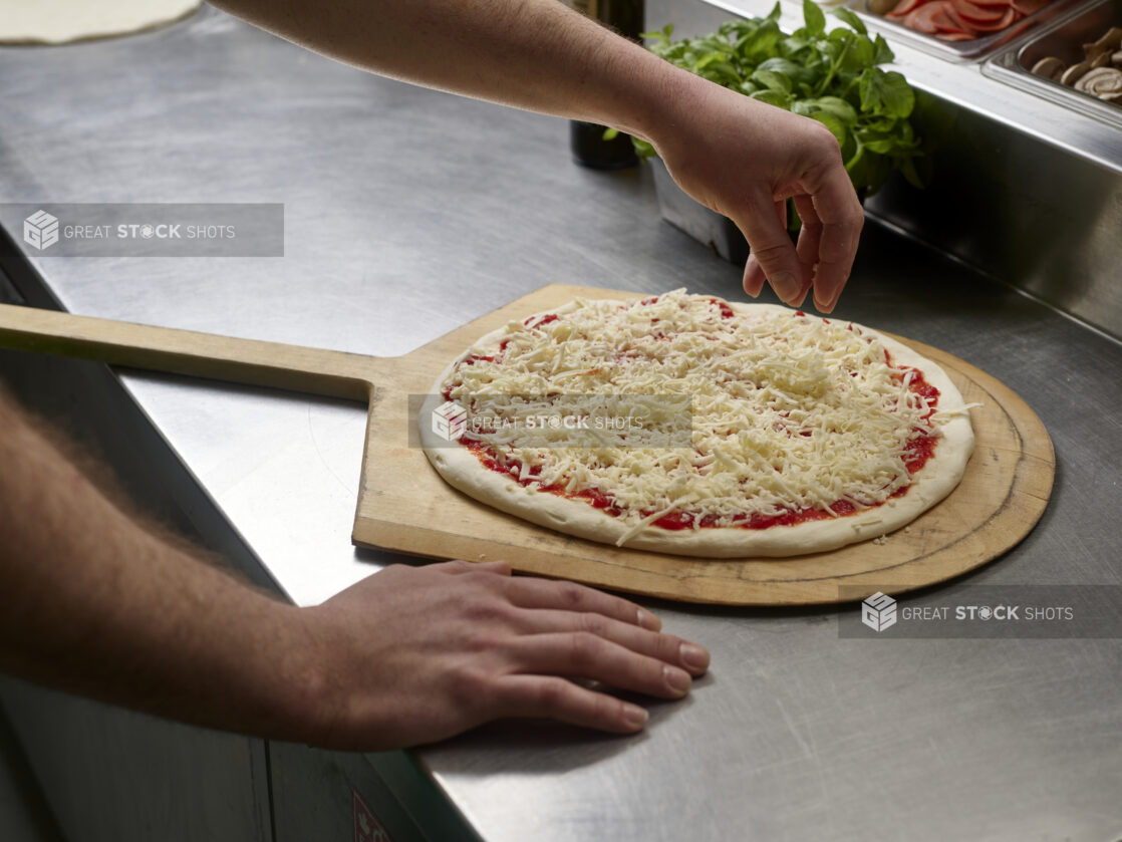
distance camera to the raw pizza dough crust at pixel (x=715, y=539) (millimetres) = 862
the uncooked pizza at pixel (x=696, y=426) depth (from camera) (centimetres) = 94.9
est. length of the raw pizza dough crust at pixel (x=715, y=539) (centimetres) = 29.7
